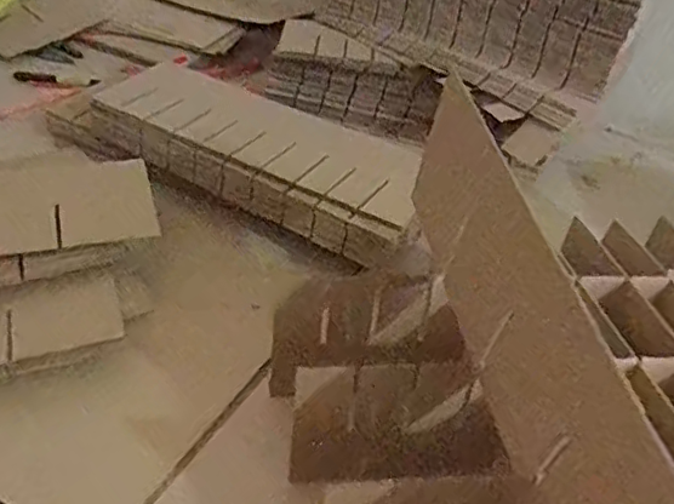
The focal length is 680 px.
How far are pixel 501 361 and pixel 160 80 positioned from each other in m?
0.474

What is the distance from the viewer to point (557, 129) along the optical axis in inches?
28.30

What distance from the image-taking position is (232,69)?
891mm

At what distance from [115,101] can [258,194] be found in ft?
0.656

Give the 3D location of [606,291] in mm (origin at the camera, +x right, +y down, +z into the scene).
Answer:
(192, 28, 485)

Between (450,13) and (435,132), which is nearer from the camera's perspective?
(435,132)

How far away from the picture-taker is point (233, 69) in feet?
2.924

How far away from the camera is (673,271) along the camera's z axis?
0.504 m

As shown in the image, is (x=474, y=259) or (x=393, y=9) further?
(x=393, y=9)

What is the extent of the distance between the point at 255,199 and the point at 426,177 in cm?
20.8

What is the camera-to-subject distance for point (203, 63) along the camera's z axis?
875mm

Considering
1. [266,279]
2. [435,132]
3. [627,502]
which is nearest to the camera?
[627,502]

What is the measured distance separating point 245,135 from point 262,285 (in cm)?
15.8

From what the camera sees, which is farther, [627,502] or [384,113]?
[384,113]

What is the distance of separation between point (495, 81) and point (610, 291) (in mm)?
348

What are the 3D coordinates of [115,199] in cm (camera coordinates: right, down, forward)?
(-26.7, -6.4, 82.2)

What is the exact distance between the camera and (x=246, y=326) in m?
0.613

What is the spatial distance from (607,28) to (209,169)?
0.443 m

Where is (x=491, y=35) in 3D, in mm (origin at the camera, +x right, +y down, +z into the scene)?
(176, -247, 776)

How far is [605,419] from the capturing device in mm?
424

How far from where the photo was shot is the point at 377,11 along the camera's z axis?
2.710 feet

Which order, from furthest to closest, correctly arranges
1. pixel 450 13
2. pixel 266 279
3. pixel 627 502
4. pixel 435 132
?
pixel 450 13, pixel 266 279, pixel 435 132, pixel 627 502

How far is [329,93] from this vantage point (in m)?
0.835
